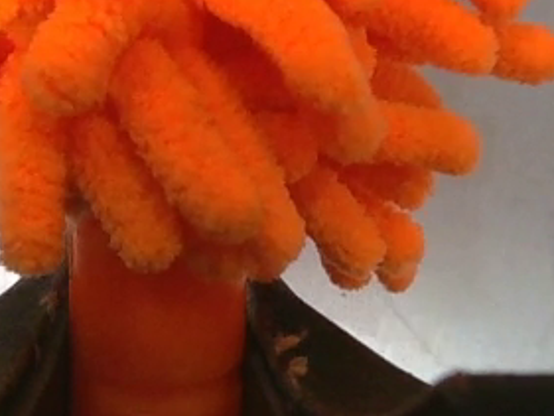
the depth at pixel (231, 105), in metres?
0.084 m
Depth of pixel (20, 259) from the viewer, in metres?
0.080 m
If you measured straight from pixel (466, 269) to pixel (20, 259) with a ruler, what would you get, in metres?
0.160 m
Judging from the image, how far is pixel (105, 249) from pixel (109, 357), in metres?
0.014 m
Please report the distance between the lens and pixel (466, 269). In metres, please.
0.219 m
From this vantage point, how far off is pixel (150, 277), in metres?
0.092 m
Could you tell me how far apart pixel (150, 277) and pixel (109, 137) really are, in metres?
0.020 m
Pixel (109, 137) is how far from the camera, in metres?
0.080 m
